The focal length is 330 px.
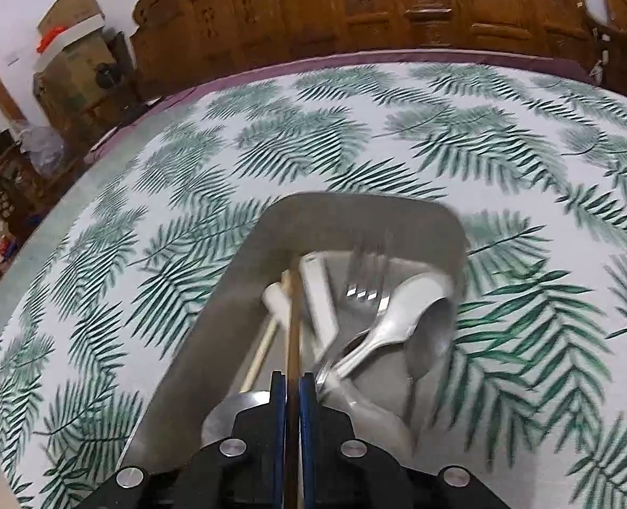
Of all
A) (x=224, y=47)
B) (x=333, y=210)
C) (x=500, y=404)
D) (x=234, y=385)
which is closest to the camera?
(x=500, y=404)

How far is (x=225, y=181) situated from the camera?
1.196ft

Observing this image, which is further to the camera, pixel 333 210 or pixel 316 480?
pixel 333 210

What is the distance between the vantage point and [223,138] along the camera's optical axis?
1.513ft

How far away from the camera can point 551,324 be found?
15.8 centimetres

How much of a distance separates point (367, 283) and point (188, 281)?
0.15 m

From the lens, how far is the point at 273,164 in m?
0.36

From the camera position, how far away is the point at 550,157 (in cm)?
25.8

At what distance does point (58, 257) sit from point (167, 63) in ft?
4.85

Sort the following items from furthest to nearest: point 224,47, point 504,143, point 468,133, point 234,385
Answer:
point 224,47 → point 468,133 → point 504,143 → point 234,385

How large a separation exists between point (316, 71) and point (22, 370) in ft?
2.25

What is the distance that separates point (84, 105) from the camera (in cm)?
134.2

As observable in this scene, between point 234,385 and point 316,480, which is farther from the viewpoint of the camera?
point 234,385

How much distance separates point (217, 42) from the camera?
49.31 inches

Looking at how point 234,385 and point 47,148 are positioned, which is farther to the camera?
point 47,148

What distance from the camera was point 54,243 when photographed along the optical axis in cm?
45.3

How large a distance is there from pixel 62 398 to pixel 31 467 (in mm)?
82

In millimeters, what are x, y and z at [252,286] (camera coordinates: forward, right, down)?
(200, -37, 19)

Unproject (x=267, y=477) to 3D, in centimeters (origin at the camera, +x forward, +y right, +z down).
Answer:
(6.4, -1.0, 5.2)

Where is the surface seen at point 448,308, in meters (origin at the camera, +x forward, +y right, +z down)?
(0.169, 0.075, 0.028)

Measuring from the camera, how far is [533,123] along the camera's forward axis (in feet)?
1.00

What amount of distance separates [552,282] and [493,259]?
4.5cm

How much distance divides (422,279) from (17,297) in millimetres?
594
